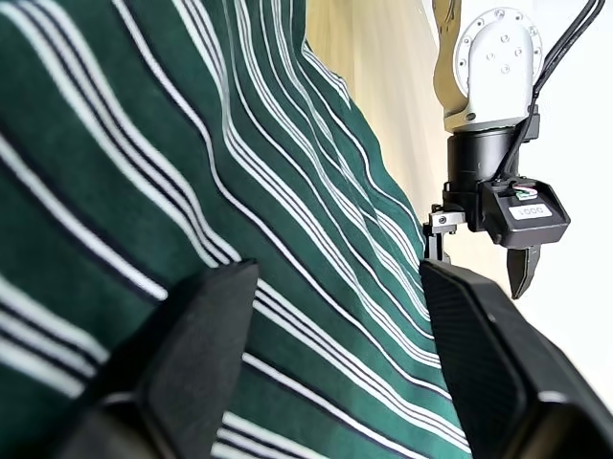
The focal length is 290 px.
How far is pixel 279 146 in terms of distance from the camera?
0.163m

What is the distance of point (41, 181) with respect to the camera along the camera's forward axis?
6.4cm

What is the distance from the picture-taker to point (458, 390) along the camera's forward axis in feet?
0.238

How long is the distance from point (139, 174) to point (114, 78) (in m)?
0.027

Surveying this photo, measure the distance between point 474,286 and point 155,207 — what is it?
9.1 centimetres

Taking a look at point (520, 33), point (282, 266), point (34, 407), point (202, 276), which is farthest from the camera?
point (520, 33)

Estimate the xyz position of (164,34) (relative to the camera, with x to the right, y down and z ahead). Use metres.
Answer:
(-0.047, -0.069, 0.093)

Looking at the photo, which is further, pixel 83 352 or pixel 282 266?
pixel 282 266

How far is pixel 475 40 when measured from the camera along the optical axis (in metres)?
0.215

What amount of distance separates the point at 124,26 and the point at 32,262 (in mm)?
71

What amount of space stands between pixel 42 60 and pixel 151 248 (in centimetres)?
5.0

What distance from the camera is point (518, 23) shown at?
0.672 feet

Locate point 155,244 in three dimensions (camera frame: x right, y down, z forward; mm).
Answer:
(-46, -1, 88)

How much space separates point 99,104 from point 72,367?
66 mm

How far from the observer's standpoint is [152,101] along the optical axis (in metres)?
0.091

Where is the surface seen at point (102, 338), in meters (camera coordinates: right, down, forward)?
(-0.051, 0.023, 0.072)

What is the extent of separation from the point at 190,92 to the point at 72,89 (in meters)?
0.039

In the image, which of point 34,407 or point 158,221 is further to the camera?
point 158,221

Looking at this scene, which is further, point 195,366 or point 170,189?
point 170,189

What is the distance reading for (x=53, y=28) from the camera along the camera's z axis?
0.065 metres

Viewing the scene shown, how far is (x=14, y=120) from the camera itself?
0.198 feet

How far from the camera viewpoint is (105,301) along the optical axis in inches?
2.95

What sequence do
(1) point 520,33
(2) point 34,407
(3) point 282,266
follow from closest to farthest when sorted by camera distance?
1. (2) point 34,407
2. (3) point 282,266
3. (1) point 520,33
